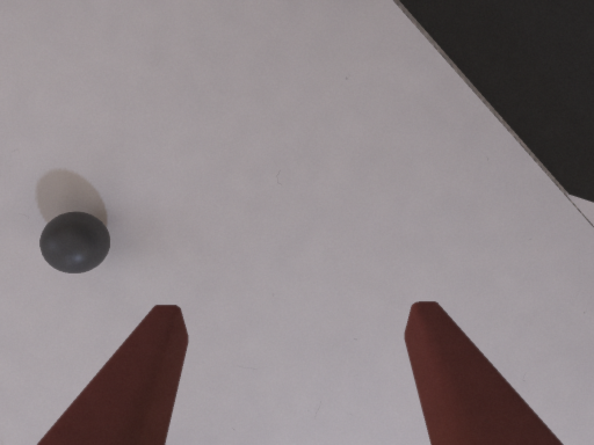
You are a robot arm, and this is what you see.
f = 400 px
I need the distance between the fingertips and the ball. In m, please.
0.20 metres
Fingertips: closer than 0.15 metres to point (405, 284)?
No
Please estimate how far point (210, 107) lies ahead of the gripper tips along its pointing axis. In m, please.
0.20 metres
